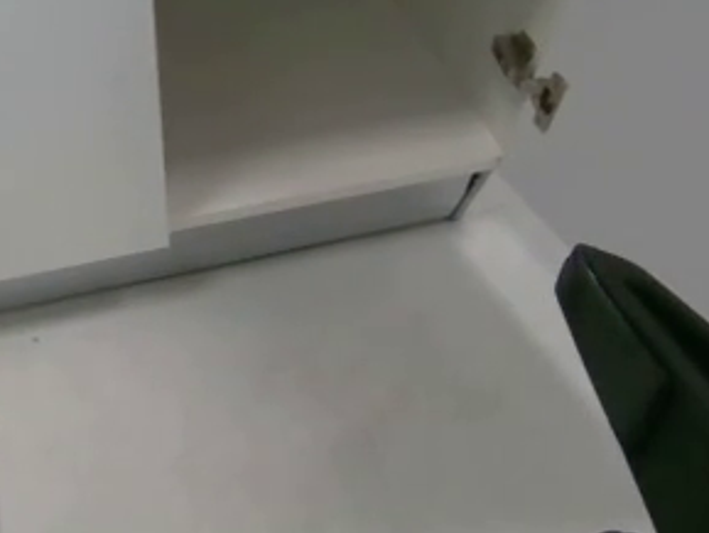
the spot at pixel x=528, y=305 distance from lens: 94 cm.
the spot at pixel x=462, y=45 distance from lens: 92 cm.
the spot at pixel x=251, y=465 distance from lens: 76 cm.
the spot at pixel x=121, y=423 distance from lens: 76 cm.
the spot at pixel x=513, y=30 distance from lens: 84 cm.
